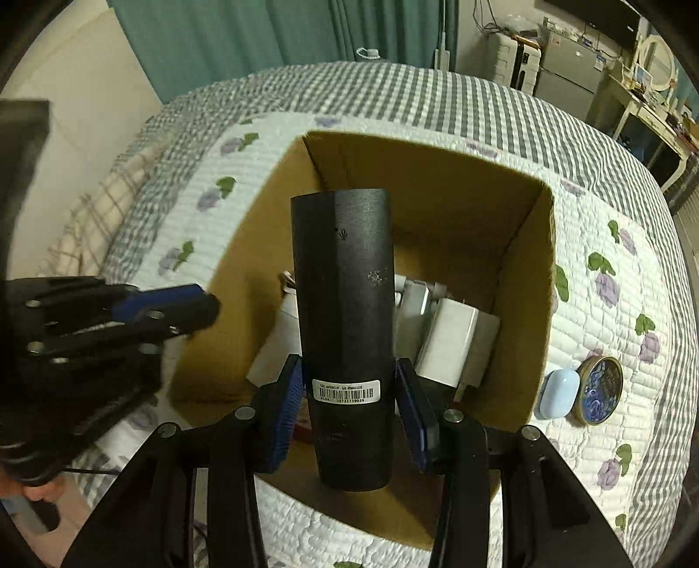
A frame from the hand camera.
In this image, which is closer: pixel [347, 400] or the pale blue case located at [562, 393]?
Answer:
Pixel [347, 400]
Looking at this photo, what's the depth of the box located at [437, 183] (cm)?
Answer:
Around 17.6cm
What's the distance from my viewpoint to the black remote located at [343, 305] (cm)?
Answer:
Around 9.5cm
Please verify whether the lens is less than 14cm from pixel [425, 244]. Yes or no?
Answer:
No
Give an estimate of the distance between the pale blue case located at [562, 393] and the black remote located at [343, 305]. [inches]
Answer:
Around 9.1in
